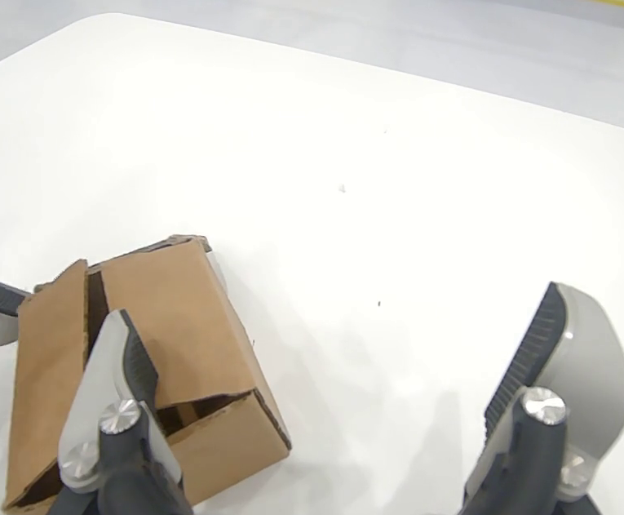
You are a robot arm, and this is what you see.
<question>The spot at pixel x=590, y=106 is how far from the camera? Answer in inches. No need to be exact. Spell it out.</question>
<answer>sixty-two inches</answer>
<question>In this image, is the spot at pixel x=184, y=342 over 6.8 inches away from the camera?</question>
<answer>no</answer>
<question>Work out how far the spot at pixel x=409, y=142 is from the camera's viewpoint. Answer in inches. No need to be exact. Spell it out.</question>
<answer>thirteen inches</answer>
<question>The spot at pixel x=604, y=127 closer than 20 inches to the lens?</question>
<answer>yes</answer>
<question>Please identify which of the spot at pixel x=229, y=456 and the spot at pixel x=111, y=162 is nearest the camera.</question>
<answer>the spot at pixel x=229, y=456</answer>
